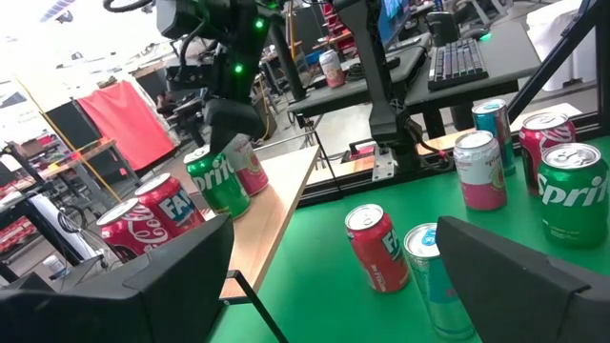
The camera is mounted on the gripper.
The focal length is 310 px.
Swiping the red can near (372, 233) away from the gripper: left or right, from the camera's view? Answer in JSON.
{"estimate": "right"}
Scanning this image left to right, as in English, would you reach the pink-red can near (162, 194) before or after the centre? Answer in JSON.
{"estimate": "before"}
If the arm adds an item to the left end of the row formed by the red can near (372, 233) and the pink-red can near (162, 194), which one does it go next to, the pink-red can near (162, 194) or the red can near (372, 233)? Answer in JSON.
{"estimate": "the pink-red can"}
